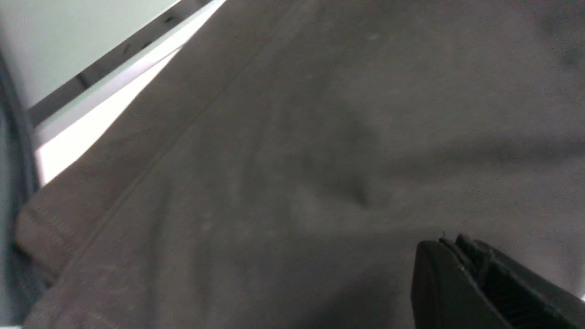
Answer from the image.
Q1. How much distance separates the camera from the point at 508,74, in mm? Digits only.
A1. 230

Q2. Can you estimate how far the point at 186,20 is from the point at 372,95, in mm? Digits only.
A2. 113

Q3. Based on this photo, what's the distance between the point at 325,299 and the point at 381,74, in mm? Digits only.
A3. 127

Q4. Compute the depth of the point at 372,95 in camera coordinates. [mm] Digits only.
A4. 229

